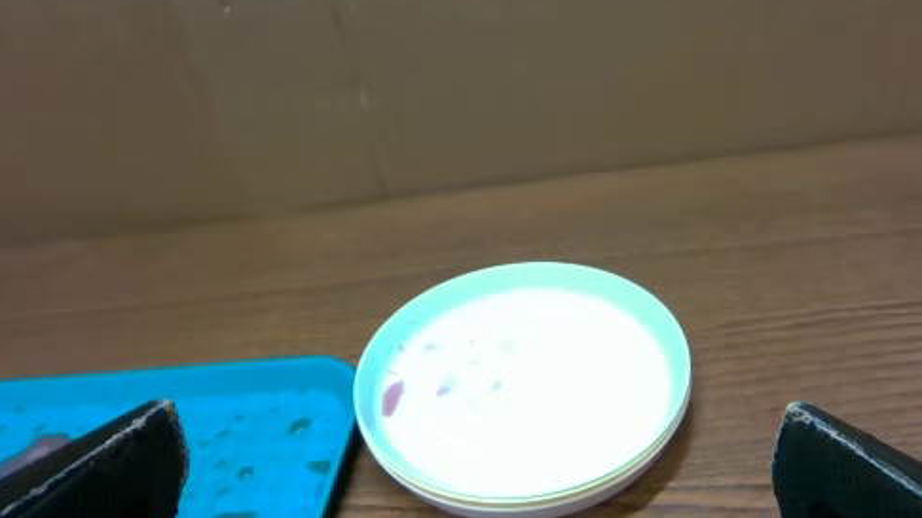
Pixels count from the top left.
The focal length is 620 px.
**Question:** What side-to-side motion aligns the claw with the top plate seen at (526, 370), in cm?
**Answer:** Looks like 3 centimetres right.

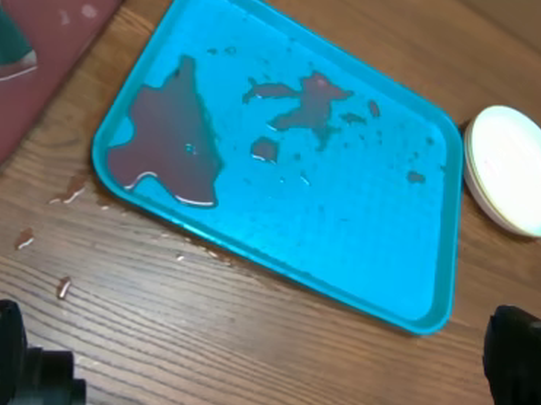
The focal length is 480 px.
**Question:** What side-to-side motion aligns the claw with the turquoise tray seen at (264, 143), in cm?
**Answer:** Looks like 1 centimetre right.

